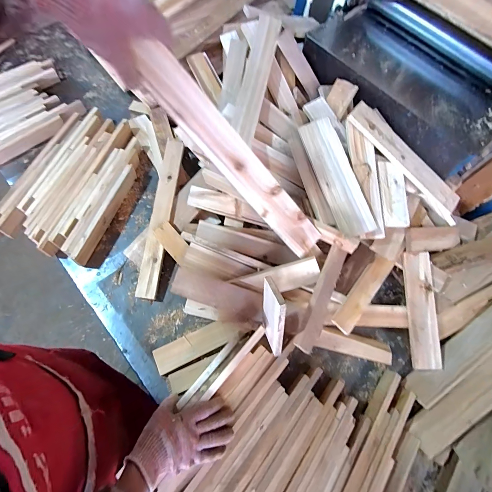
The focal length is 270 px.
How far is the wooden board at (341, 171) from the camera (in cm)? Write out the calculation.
Endpoints: (312, 121), (364, 238)
Actual span ≈ 29.6 cm
Span in the image = √((364 - 312)² + (238 - 121)²) = 128 px
Distance = focal length · actual span / span in the image = 270 · 29.6 / 128 = 62.4 cm
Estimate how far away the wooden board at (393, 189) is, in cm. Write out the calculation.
Endpoints: (389, 161), (398, 228)
Actual span ≈ 16.1 cm
Span in the image = √((398 - 389)² + (228 - 161)²) = 68 px
Distance = focal length · actual span / span in the image = 270 · 16.1 / 68 = 63.9 cm
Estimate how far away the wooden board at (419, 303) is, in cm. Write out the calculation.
Endpoints: (417, 253), (428, 370)
Actual span ≈ 28.1 cm
Span in the image = √((428 - 417)² + (370 - 253)²) = 118 px
Distance = focal length · actual span / span in the image = 270 · 28.1 / 118 = 64.3 cm
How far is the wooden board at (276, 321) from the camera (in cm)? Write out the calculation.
Endpoints: (274, 283), (274, 356)
Actual span ≈ 14.6 cm
Span in the image = 356 - 283 = 73 px
Distance = focal length · actual span / span in the image = 270 · 14.6 / 73 = 54.0 cm
